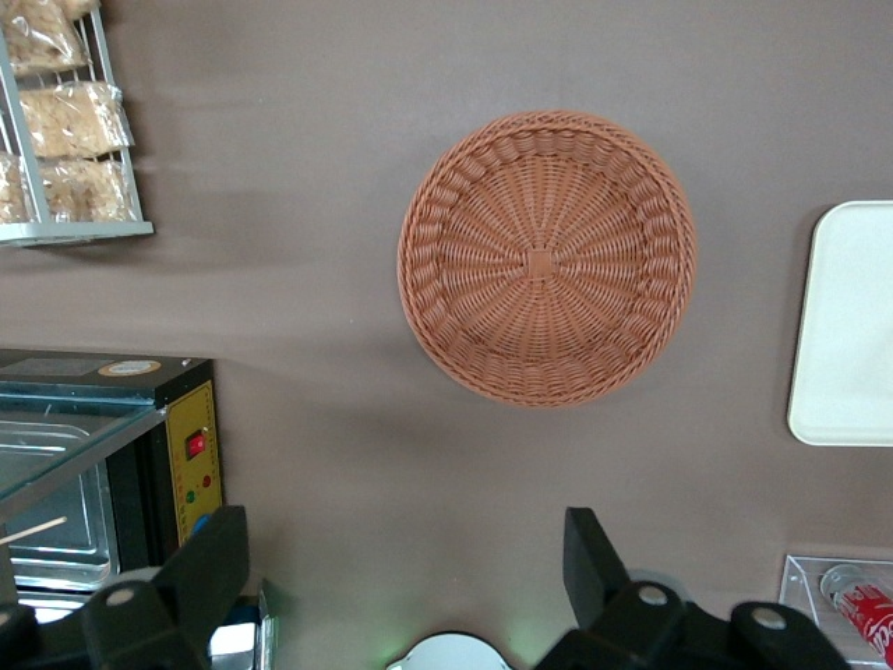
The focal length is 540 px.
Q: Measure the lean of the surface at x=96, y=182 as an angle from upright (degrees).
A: 72
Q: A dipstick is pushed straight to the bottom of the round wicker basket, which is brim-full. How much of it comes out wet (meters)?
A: 0.046
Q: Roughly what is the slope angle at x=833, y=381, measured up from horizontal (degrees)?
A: 0
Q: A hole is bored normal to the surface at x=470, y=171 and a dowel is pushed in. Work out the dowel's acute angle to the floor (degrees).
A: 36
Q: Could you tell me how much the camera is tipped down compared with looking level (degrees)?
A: 76
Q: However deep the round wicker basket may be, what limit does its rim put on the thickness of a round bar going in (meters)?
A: 0.274
